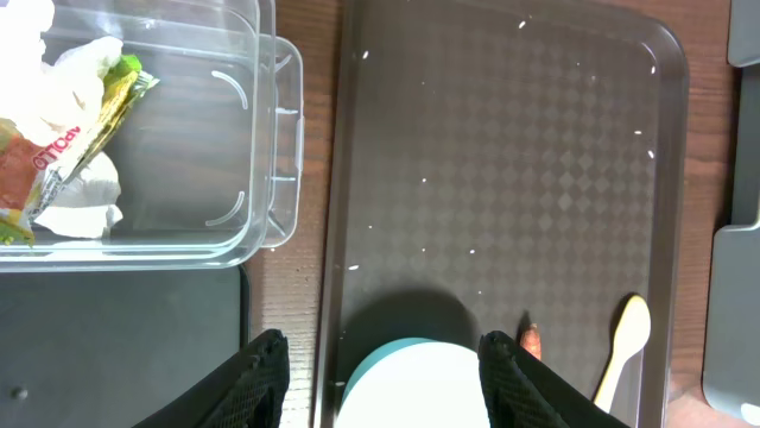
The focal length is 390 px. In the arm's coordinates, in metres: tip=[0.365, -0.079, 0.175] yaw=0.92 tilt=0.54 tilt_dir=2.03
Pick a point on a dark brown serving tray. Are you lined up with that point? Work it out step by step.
Dark brown serving tray: pixel (511, 178)
Spot straight below the gripper: (314, 266)
Gap right in the image ≈ 0.153 m
Gap up in the image ≈ 0.068 m
Image right, in the arm's axes = (cos(yaw), sin(yaw)) = (cos(0.92), sin(0.92)) = (0.606, 0.796)
Image up, in the arm's axes = (-sin(yaw), cos(yaw)) = (-0.796, 0.606)
Move = gap right * image right + gap up * image up = 0.153 * (0.606, 0.796) + 0.068 * (-0.796, 0.606) = (0.039, 0.163) m
Goal = tip + move = (0.365, -0.079) + (0.039, 0.163) = (0.404, 0.084) m
Length of the move = sqrt(0.039^2 + 0.163^2) = 0.168 m
Lined up (within 0.02 m)? 0.168 >= 0.02, so no
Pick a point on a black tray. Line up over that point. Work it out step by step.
Black tray: pixel (119, 345)
Spot straight below the gripper: (314, 266)
Gap right in the image ≈ -0.122 m
Gap up in the image ≈ -0.048 m
Image right, in the arm's axes = (cos(yaw), sin(yaw)) = (cos(0.92), sin(0.92)) = (0.606, 0.796)
Image up, in the arm's axes = (-sin(yaw), cos(yaw)) = (-0.796, 0.606)
Move = gap right * image right + gap up * image up = -0.122 * (0.606, 0.796) + (-0.048) * (-0.796, 0.606) = (-0.036, -0.126) m
Goal = tip + move = (0.365, -0.079) + (-0.036, -0.126) = (0.329, -0.205) m
Length of the move = sqrt((-0.036)^2 + (-0.126)^2) = 0.131 m
Lined up to begin with (within 0.02 m)? 0.131 >= 0.02, so no
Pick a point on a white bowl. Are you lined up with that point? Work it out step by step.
White bowl: pixel (429, 386)
Spot straight below the gripper: (314, 266)
Gap right in the image ≈ 0.070 m
Gap up in the image ≈ -0.074 m
Image right, in the arm's axes = (cos(yaw), sin(yaw)) = (cos(0.92), sin(0.92)) = (0.606, 0.796)
Image up, in the arm's axes = (-sin(yaw), cos(yaw)) = (-0.796, 0.606)
Move = gap right * image right + gap up * image up = 0.070 * (0.606, 0.796) + (-0.074) * (-0.796, 0.606) = (0.101, 0.011) m
Goal = tip + move = (0.365, -0.079) + (0.101, 0.011) = (0.466, -0.068) m
Length of the move = sqrt(0.101^2 + 0.011^2) = 0.102 m
Lined up (within 0.02 m)? 0.102 >= 0.02, so no
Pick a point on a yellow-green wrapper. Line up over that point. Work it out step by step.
Yellow-green wrapper: pixel (88, 125)
Spot straight below the gripper: (314, 266)
Gap right in the image ≈ -0.124 m
Gap up in the image ≈ 0.082 m
Image right, in the arm's axes = (cos(yaw), sin(yaw)) = (cos(0.92), sin(0.92)) = (0.606, 0.796)
Image up, in the arm's axes = (-sin(yaw), cos(yaw)) = (-0.796, 0.606)
Move = gap right * image right + gap up * image up = -0.124 * (0.606, 0.796) + 0.082 * (-0.796, 0.606) = (-0.140, -0.049) m
Goal = tip + move = (0.365, -0.079) + (-0.140, -0.049) = (0.225, -0.128) m
Length of the move = sqrt((-0.140)^2 + (-0.049)^2) = 0.148 m
Lined up to begin with (within 0.02 m)? 0.148 >= 0.02, so no
